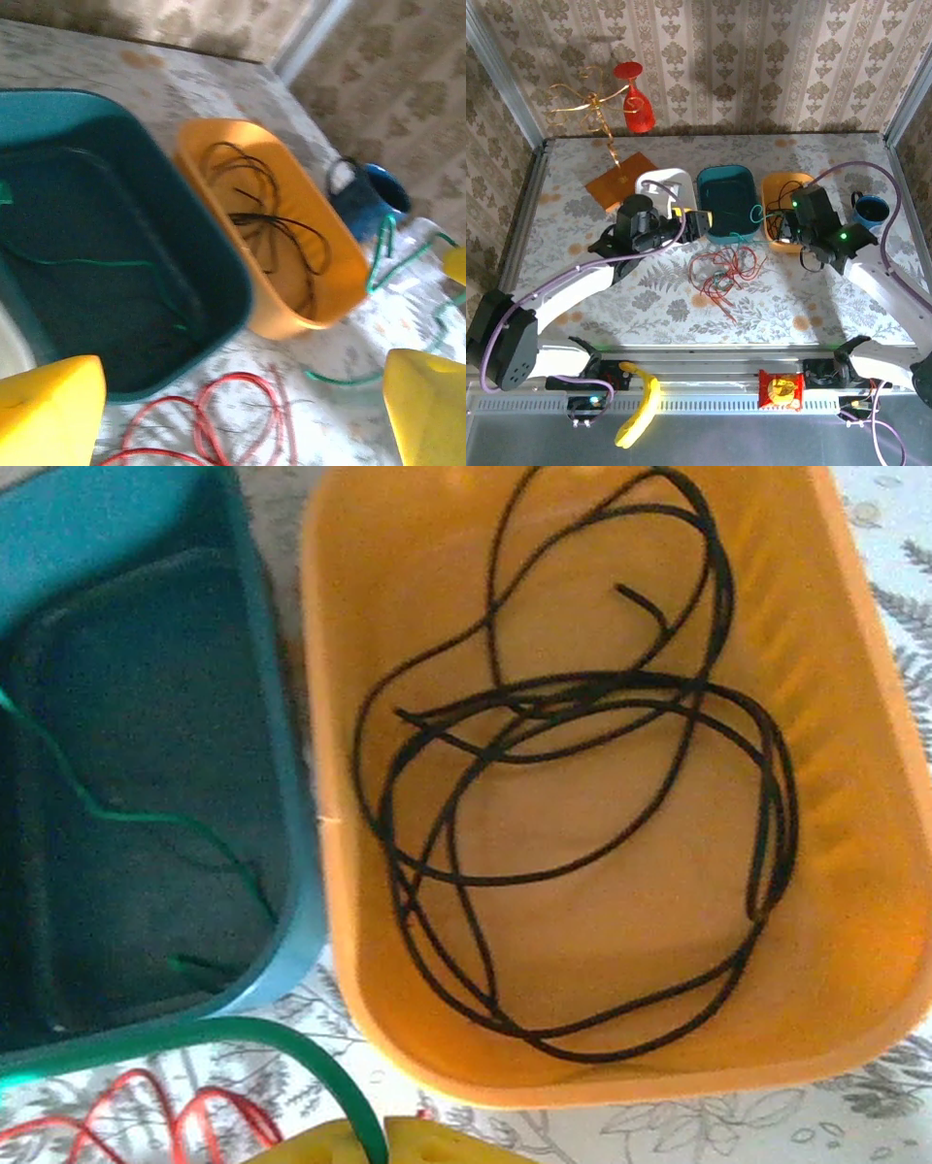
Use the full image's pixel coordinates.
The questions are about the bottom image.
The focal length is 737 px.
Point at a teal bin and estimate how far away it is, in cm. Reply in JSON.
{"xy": [279, 711], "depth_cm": 24.4}
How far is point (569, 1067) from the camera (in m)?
0.242
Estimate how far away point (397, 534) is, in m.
0.299
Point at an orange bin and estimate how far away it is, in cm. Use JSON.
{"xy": [888, 805], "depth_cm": 19.7}
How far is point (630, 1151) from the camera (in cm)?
24.3
